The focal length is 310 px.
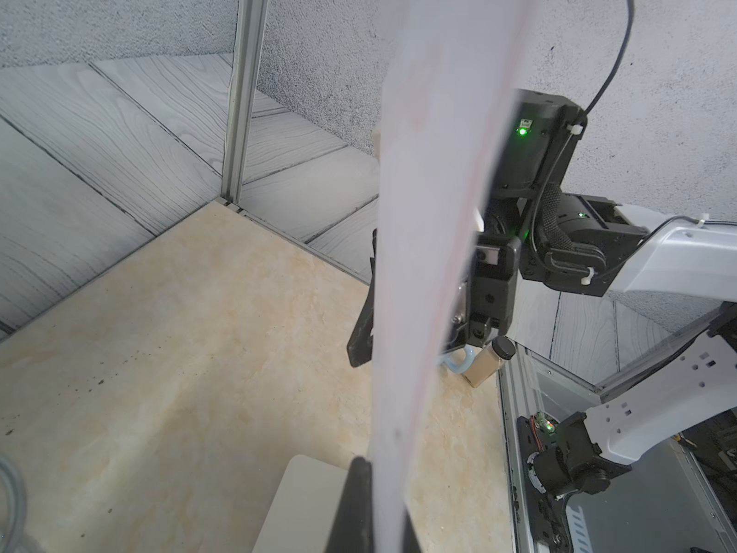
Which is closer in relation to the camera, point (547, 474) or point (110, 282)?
point (110, 282)

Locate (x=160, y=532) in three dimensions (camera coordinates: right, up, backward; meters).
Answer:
(-0.207, -0.238, -0.287)

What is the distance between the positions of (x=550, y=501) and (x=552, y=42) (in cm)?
66.2

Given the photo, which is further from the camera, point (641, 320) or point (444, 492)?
point (641, 320)

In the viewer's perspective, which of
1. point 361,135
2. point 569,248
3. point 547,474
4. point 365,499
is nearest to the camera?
point 365,499

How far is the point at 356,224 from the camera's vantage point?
0.694 meters

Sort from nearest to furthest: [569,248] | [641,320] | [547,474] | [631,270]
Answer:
[569,248] → [631,270] → [547,474] → [641,320]

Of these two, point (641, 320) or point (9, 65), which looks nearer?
point (9, 65)

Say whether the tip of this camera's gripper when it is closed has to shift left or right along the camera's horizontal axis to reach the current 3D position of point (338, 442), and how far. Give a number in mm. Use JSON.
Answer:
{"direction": "left", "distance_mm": 40}

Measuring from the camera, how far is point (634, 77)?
0.476 meters

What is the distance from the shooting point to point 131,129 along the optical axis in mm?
408

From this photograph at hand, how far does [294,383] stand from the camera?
45.3 cm

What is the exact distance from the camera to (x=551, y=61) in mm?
486

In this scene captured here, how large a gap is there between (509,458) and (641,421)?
0.699ft

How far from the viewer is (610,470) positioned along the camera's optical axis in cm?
44.1

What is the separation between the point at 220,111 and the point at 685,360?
771 mm

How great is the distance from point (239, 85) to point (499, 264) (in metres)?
0.587

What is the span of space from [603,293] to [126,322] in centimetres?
54.8

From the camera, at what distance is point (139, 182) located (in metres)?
0.455

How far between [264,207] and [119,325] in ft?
1.282

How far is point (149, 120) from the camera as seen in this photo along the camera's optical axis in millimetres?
429

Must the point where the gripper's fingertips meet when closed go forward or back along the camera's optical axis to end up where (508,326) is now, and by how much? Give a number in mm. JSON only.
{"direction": "forward", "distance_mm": 105}

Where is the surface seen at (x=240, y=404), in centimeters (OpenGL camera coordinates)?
(-17.1, -16.1, -40.0)

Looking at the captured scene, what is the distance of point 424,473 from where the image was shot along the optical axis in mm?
444

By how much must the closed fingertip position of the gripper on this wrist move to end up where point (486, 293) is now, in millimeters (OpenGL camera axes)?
(75, 45, -99)

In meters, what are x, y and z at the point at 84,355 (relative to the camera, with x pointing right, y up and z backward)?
(-0.346, -0.091, -0.362)

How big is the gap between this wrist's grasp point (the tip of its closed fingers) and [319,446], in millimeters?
359
